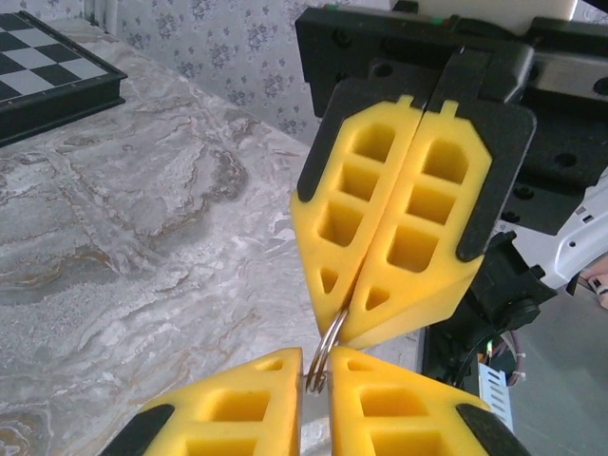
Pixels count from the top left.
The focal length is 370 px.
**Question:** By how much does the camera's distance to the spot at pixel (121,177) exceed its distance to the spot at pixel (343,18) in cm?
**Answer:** Approximately 32.7 cm.

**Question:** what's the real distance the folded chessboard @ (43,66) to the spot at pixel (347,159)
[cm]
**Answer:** Best guess: 52.6 cm.

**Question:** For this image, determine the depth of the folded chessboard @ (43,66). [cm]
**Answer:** Somewhere near 45.7 cm.

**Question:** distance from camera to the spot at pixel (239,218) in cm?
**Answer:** 47.4 cm from the camera.

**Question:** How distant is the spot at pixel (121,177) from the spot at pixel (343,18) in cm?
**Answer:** It's about 40.2 cm.

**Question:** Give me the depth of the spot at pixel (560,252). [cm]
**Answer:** It's about 35.9 cm away.

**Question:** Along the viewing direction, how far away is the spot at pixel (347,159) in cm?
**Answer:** Around 10.0 cm.

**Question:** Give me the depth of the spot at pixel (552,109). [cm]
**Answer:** 11.2 cm from the camera.

